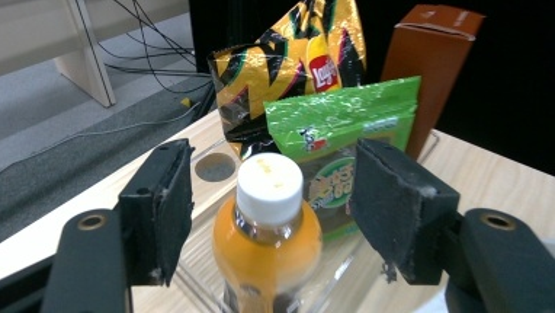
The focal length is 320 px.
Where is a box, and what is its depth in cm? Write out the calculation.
Location: (436, 31)
Opposite edges: (387, 59), (450, 87)
Apparent size = √((450 − 387)² + (87 − 59)²) = 69 px
Real size ≈ 4.9 cm
Distance from the camera = focal length × real size / apparent size = 320 × 4.9 / 69 = 22.7 cm
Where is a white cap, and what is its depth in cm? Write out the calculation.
Location: (269, 185)
Opposite edges: (237, 189), (301, 189)
Apparent size = 301 − 237 = 64 px
Real size ≈ 2.6 cm
Distance from the camera = focal length × real size / apparent size = 320 × 2.6 / 64 = 13.0 cm
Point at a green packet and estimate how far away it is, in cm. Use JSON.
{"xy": [318, 123], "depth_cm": 21.8}
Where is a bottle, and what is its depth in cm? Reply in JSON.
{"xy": [266, 232], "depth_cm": 14.4}
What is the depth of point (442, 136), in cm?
43.0
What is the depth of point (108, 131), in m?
1.430
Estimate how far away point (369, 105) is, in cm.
22.5
